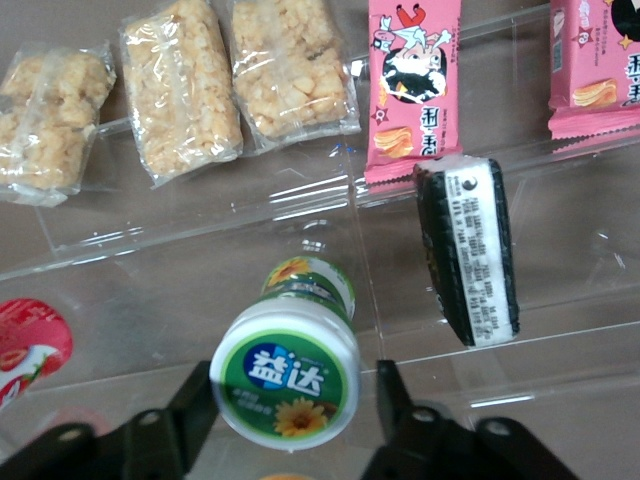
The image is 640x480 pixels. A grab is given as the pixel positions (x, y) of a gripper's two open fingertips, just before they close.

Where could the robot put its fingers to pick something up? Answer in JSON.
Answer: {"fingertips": [[401, 255], [517, 234]]}

